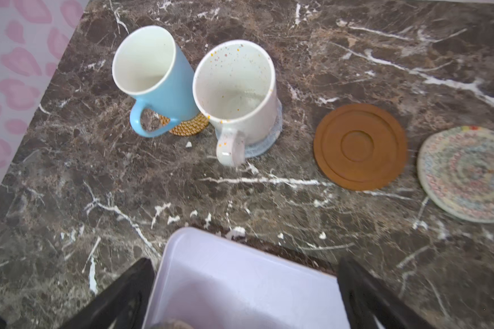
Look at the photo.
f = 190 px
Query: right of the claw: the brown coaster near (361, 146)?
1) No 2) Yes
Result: 2) Yes
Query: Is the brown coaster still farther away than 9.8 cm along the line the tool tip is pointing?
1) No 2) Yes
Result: 2) Yes
